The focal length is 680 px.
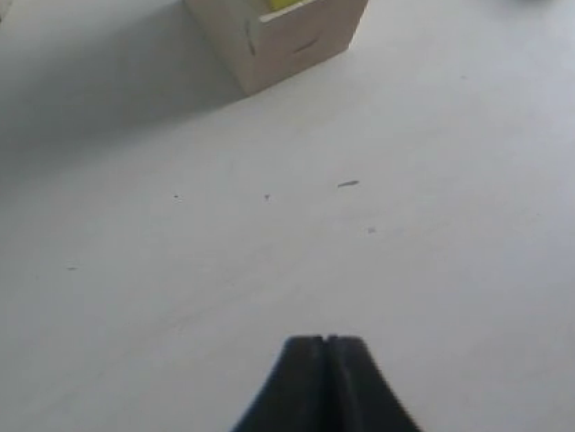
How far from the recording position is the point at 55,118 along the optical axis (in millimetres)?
399

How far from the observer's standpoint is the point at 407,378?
380 mm

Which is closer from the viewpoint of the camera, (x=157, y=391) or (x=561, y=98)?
(x=157, y=391)

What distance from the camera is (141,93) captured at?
0.412 m

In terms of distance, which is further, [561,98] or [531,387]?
[561,98]

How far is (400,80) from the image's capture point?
0.442 m

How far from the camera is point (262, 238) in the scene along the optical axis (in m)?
0.394

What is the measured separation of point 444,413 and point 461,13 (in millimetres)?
269

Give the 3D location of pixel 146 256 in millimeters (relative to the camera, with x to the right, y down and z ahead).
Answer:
(-77, 22, 381)

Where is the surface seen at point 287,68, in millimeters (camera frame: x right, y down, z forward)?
(0, -90, 415)

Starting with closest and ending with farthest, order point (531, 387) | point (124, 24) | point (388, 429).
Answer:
point (388, 429) < point (531, 387) < point (124, 24)

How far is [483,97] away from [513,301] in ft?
0.454

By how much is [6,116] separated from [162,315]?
0.144m

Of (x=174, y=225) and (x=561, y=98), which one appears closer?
(x=174, y=225)

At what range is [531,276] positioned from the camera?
41.1cm

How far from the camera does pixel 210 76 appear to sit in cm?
42.2

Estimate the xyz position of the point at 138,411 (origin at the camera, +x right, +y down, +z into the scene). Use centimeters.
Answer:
(-7.6, 10.0, 35.4)

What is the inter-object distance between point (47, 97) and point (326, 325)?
0.680 ft

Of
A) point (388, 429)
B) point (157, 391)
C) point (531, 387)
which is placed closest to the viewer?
point (388, 429)

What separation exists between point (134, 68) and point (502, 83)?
0.241m

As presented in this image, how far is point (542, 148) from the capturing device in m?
0.442

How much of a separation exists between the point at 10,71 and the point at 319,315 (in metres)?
0.227

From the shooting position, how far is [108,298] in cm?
37.0
